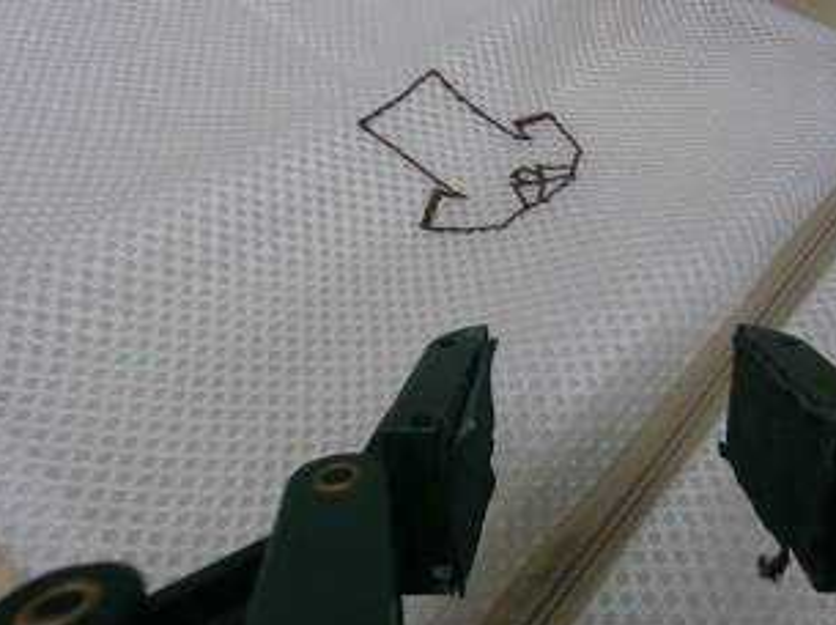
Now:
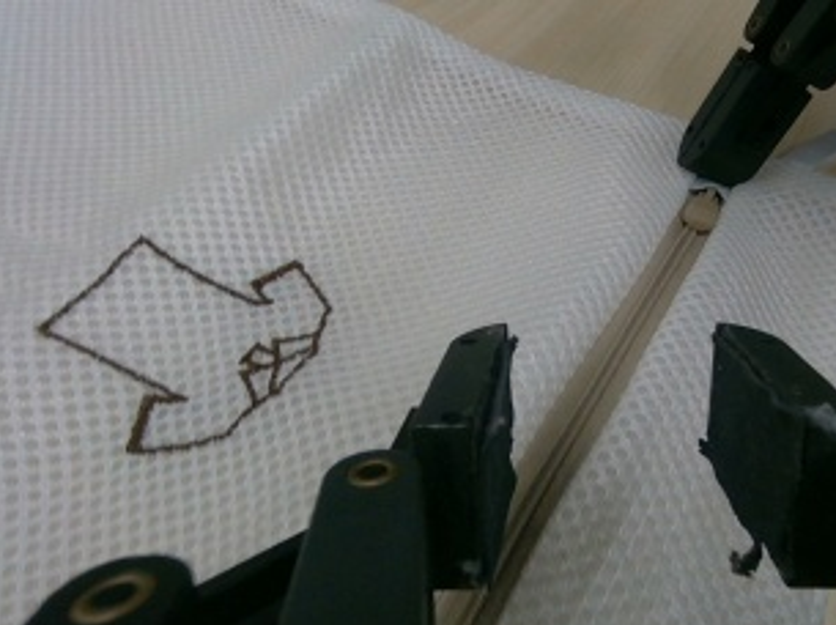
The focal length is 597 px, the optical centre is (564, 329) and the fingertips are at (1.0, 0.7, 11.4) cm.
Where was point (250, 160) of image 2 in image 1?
[517, 25]
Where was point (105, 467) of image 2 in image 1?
[406, 234]
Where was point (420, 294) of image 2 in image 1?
[654, 153]
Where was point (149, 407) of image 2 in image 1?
[437, 197]
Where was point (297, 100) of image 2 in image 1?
out of view
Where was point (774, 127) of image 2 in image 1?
out of view
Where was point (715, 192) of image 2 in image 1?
out of view
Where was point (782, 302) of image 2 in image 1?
out of view
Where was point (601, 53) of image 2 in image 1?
out of view
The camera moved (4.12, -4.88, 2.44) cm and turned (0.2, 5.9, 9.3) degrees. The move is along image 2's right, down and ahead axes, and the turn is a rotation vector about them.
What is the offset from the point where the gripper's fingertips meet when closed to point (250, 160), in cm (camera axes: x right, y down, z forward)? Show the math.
Same point in image 1: (517, 25)
Lens distortion: small
Corrected for the turn = (517, 25) rotated by (-0.2, -5.9, -9.3) degrees = (405, 39)
Parallax in x = 405 − 250 = 155 px
Pixels from centre = 405 − 564 = -159 px
Depth = (focal length × move right − pixels from centre × move ahead) / parallax = (597 × 4.12 − (-159) × 2.44) / 155 = (2459.64 − (-387.96)) / 155 = 2847.6 / 155 = 18.4 cm
Right of the camera ≈ -9.8 cm
Down from the camera ≈ -5.3 cm
From the fingertips = (right, down, depth) − fingertips = (-9.8, -5.3, 18.4) − (1.0, 0.7, 11.4) = (-10.8, -6.0, 7.0) cm
Between the fingers? no
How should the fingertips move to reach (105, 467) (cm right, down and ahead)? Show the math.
Same point in image 1: (406, 234)
Lens distortion: small
Corrected for the turn = (406, 234) rotated by (-0.2, -5.9, -9.3) degrees = (325, 266)
Parallax in x = 325 − 105 = 220 px
Pixels from centre = 325 − 564 = -239 px
Depth = (focal length × move right − pixels from centre × move ahead) / parallax = (597 × 4.12 − (-239) × 2.44) / 220 = (2459.64 − (-583.16)) / 220 = 3042.8 / 220 = 13.8 cm
Right of the camera = (x − centre x) × depth / focal length = (105 − 564) × 13.8 / 597 = -10.6 cm
Down from the camera = (y − centre y) × depth / focal length = (467 − 329) × 13.8 / 597 = 3.2 cm
From the fingertips = (right, down, depth) − fingertips = (-10.6, 3.2, 13.8) − (1.0, 0.7, 11.4) = (-11.6, 2.5, 2.4) cm
Between the fingers? no
